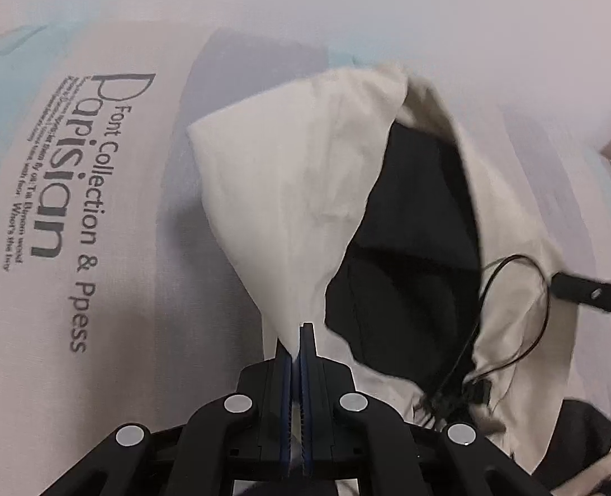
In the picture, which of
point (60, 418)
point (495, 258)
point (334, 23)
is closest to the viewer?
point (60, 418)

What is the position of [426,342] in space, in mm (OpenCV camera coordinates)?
(88, 67, 228)

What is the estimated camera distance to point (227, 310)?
218 millimetres

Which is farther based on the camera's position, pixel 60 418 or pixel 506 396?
pixel 506 396

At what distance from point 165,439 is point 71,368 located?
0.15 m

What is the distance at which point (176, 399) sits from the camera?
17.9 centimetres

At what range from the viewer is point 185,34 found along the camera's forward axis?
34.2cm

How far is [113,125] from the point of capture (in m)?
0.25

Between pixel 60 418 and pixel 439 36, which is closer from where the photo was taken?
pixel 60 418

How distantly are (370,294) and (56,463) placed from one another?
0.24 meters

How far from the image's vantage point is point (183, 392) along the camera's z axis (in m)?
0.18

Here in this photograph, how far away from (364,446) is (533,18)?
2.369 ft

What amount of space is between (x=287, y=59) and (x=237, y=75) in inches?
3.10

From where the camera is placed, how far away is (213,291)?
0.22 meters

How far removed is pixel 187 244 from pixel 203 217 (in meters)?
0.03

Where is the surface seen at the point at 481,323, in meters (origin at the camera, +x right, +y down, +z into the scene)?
(0.131, 0.055, 0.226)

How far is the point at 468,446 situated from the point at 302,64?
41.3cm

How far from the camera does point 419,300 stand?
23.5 centimetres

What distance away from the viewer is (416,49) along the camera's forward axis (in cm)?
48.0

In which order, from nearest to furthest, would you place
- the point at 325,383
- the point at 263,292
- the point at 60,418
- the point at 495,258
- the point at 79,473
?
the point at 79,473, the point at 325,383, the point at 263,292, the point at 60,418, the point at 495,258

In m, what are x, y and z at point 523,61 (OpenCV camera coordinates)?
(0.435, -0.373, 0.500)

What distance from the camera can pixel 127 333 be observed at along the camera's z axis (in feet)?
0.62

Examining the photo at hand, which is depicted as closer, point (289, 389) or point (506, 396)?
point (289, 389)
